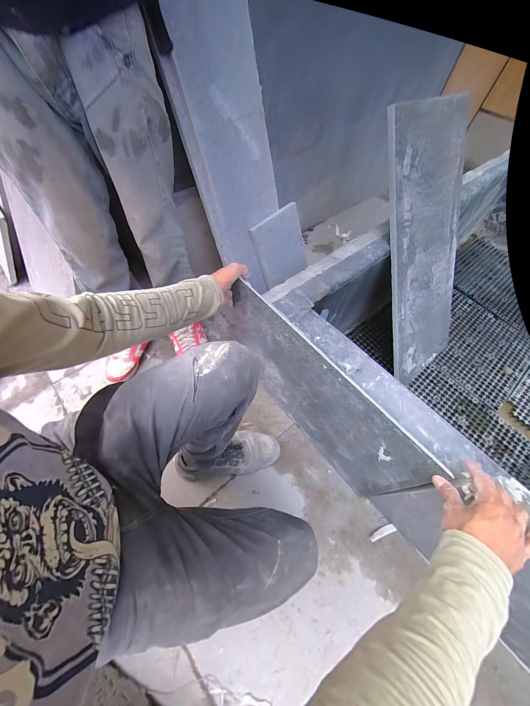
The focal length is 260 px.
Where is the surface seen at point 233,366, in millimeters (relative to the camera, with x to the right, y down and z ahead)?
(-45, 20, 373)

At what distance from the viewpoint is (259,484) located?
75.1 centimetres

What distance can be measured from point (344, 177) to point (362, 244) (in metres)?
0.65

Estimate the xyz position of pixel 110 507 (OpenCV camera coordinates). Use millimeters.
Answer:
(-201, 201, 343)

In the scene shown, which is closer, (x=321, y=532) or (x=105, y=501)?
(x=105, y=501)

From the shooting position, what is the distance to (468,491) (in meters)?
0.40

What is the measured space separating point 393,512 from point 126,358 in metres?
0.91

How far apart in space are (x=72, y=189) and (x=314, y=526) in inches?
37.65

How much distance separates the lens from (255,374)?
400 millimetres

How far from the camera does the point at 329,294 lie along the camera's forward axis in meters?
0.71

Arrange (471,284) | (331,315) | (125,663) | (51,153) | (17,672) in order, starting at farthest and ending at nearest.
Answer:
(471,284) → (331,315) → (125,663) → (51,153) → (17,672)

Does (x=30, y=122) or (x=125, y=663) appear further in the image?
(x=125, y=663)

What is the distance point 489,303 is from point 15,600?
6.327 ft

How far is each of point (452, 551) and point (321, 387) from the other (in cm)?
32.1

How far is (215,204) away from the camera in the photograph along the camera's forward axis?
678 millimetres

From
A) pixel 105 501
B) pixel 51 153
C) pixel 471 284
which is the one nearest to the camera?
pixel 105 501

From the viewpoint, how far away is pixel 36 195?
0.49 meters

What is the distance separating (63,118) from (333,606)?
1.13 metres

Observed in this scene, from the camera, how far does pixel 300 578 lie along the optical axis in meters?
0.45

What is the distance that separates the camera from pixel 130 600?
1.221 ft

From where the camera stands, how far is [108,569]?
29.1cm

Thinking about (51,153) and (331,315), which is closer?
(51,153)

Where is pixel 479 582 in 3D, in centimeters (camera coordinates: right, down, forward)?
(22.5, 24.1, 27.9)
